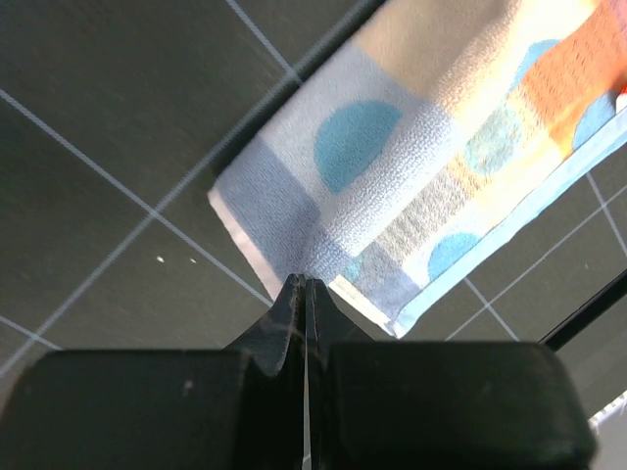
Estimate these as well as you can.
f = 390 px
[request] How far off is the surface at column 189, row 97 from whoever took this picture? (Unit: cm) No need to be exact. Answer in JSON.
[reply] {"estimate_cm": 19}
[request] From the camera's point of view, is the surface at column 199, row 202 or the surface at column 320, row 146 farther away? Answer in JSON.
[reply] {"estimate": "surface at column 199, row 202"}
[request] How far into the scene is the surface at column 302, row 67, counting from the camera? (Unit: cm) No need to be exact. Answer in JSON.
[reply] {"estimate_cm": 19}
[request] How far into the scene is the surface at column 363, row 86, counting from the camera? (Unit: cm) No need to be exact. Answer in JSON.
[reply] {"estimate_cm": 17}
[request] Please report the distance between the lens and the surface at column 83, row 146. (Unit: cm) No need to be exact. Answer in JSON.
[reply] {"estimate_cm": 19}
[request] How far does the surface at column 605, row 98 lie from the point of view of this shot? (Unit: cm) No need to be exact. Answer in JSON.
[reply] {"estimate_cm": 23}
[request] What distance is there between the surface at column 189, row 97 and the surface at column 605, row 98? (Unit: cm) No need to be exact. Answer in JSON.
[reply] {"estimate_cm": 24}
[request] Say how far the surface at column 199, row 202 is from the surface at column 363, row 86. (Unit: cm) No need to be exact. Answer in JSON.
[reply] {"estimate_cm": 11}
